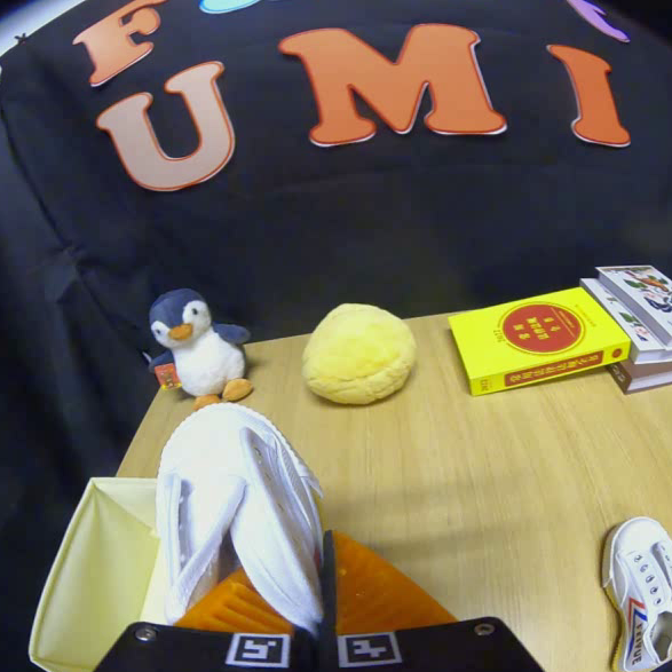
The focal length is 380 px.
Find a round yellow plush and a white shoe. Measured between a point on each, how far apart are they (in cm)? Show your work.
Round yellow plush: pixel (358, 353), depth ≈ 48.1 cm
White shoe: pixel (238, 504), depth ≈ 11.9 cm
Difference in the image plane ≈ 12.3 cm
Depth difference = 48.1 - 11.9 = 36.2 cm
Straight-line distance = sqrt(difference in the image plane^2 + depth difference^2) = sqrt(12.3^2 + 36.2^2) = 38.2 cm
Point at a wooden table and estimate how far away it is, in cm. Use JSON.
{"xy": [484, 481], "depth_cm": 39.3}
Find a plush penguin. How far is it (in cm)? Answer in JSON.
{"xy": [198, 349], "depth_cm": 56.9}
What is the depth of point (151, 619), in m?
0.315
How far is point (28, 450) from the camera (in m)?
0.719
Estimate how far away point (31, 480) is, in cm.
70.9
